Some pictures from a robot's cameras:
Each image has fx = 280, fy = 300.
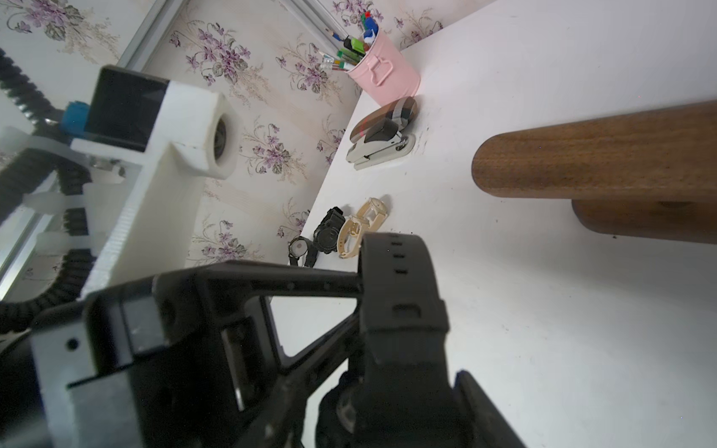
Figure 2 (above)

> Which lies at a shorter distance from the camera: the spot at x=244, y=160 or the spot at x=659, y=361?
The spot at x=659, y=361.
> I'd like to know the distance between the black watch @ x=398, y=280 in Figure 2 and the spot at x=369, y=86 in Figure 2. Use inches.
19.3 inches.
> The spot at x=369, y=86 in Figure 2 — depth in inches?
20.3 inches.
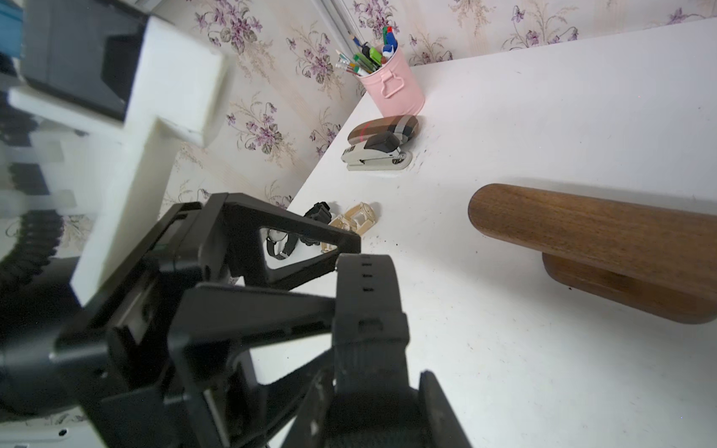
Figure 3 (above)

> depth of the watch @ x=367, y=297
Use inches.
4.0 inches.
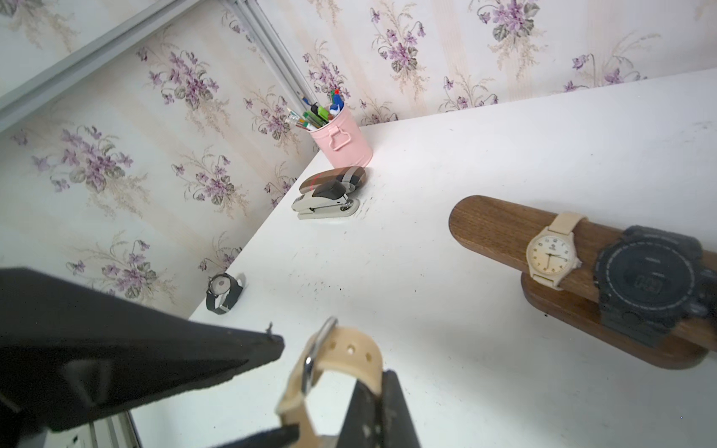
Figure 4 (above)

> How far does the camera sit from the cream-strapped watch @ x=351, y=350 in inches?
3.4 inches.
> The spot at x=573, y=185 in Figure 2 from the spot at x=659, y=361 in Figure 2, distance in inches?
4.8 inches.
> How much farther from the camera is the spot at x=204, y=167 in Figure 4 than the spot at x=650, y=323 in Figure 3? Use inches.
16.9 inches.
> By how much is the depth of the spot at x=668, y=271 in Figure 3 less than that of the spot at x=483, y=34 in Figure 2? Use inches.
10.7 inches.
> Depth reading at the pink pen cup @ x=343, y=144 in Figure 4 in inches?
22.1 inches.
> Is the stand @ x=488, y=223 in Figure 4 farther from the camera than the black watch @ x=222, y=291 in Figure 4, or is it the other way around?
The black watch.
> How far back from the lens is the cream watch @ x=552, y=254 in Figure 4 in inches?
7.9 inches.
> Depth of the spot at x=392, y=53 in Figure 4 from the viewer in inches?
22.9 inches.
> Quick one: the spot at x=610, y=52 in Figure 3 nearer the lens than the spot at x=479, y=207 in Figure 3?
Nope.
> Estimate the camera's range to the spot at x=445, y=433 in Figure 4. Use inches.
9.7 inches.
